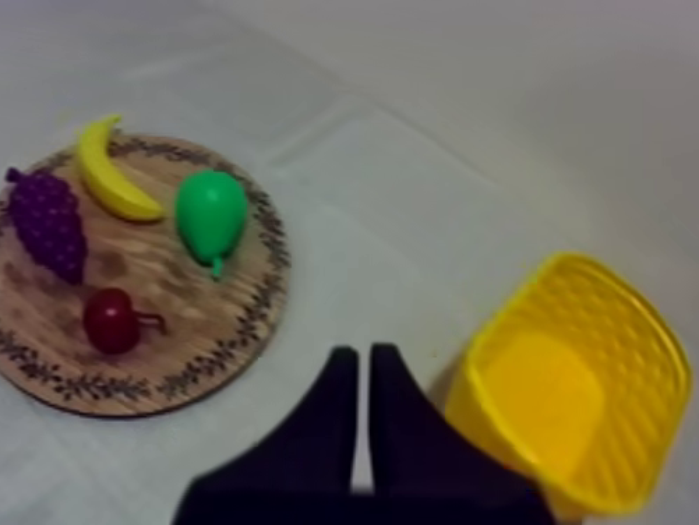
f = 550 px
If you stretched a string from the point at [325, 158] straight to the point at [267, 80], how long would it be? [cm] approximately 15.2 centimetres
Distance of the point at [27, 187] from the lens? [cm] approximately 41.4 centimetres
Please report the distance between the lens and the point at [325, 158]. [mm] approximately 591 millimetres
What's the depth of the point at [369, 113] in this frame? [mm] approximately 659 millimetres
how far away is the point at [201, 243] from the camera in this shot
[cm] approximately 45.3 centimetres
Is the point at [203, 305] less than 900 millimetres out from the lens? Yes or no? yes
